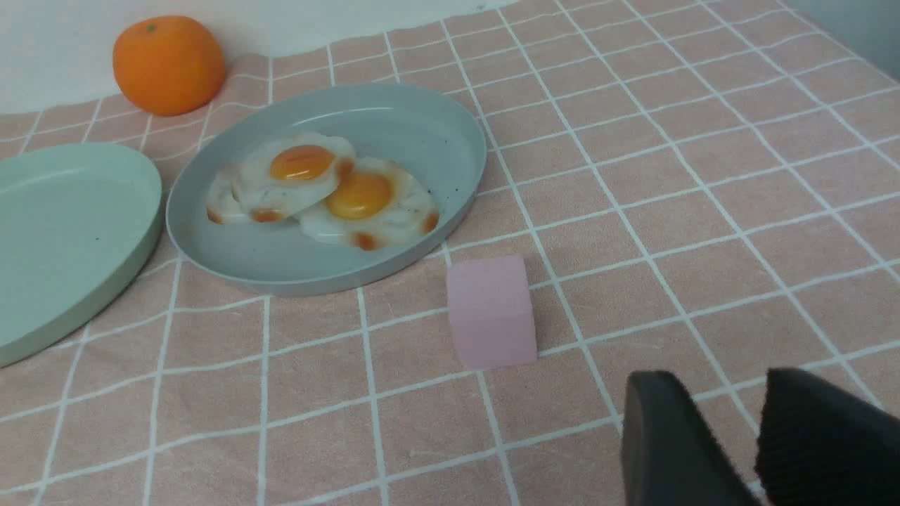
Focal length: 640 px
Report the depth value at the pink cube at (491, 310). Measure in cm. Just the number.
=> 26.5
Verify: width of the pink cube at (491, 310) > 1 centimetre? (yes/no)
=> yes
